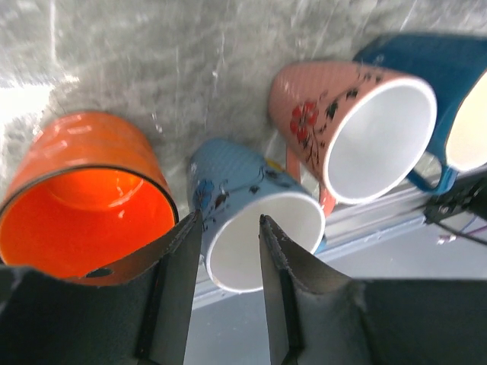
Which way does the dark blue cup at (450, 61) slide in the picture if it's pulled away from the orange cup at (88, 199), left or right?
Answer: Right.
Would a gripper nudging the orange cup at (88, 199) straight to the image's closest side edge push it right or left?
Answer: Left.
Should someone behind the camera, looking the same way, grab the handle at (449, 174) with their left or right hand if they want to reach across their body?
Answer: Left.
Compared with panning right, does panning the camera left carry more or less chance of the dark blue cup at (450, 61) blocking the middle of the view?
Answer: Less.
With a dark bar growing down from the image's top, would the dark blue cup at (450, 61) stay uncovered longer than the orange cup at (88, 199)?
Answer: No.
